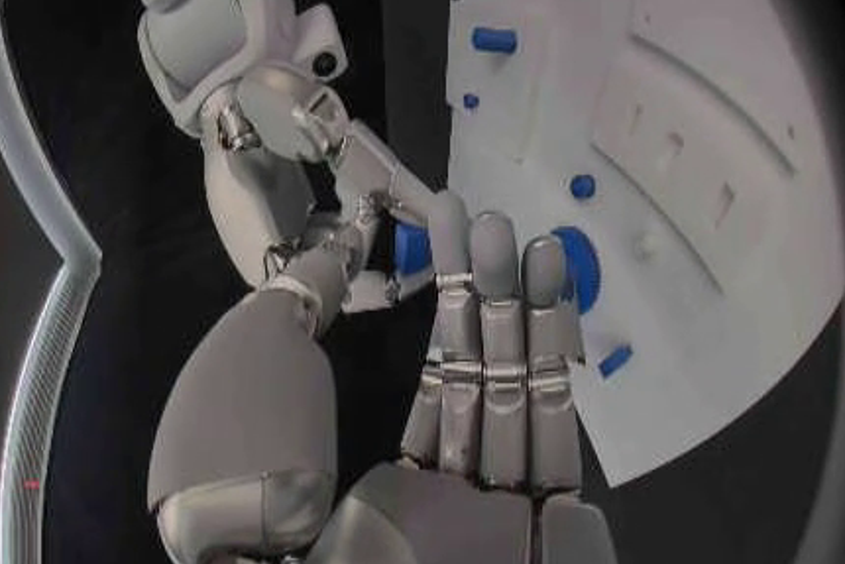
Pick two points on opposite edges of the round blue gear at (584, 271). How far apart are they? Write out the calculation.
Real size ≈ 5.0 cm
Edge pixels: (569, 226), (595, 300)
Size in the image = √((595 - 569)² + (300 - 226)²) = 78 px
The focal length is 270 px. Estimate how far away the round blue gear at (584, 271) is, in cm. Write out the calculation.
Depth = focal length × real size / size in the image = 270 × 5.0 / 78 = 17.3 cm
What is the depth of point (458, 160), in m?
0.339
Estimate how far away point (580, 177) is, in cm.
15.1
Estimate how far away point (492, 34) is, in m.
0.157
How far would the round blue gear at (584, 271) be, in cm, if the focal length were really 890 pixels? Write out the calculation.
Depth = focal length × real size / size in the image = 890 × 5.0 / 78 = 57.1 cm
